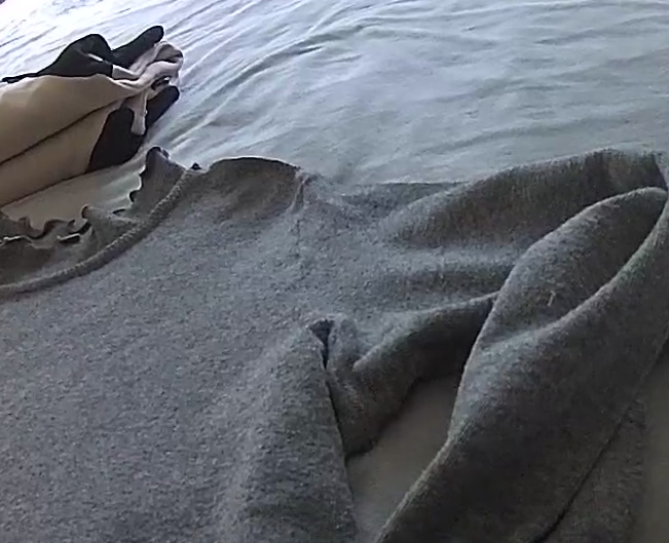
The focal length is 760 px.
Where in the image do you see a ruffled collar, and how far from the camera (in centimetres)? (57, 228), 39.7 cm
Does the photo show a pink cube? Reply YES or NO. NO
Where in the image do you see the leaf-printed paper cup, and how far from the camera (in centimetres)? I don't see a leaf-printed paper cup.
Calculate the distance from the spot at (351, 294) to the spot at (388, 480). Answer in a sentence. The actual distance between the spot at (351, 294) and the spot at (388, 480) is close to 8.0 cm.
